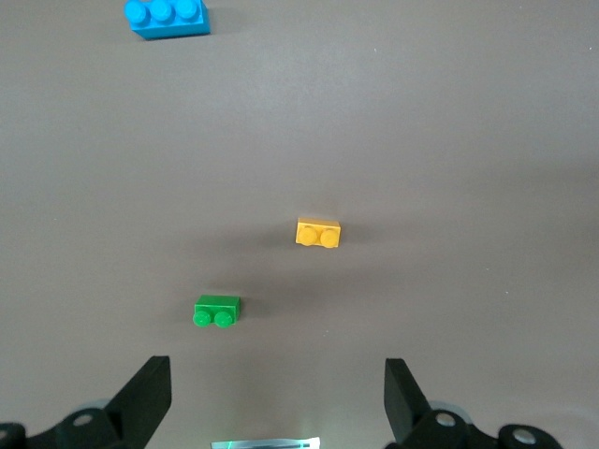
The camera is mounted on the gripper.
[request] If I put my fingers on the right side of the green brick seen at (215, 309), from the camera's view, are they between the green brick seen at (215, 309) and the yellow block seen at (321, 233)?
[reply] Yes.
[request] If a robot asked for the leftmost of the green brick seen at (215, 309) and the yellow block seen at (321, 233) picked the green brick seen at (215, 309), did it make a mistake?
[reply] No.
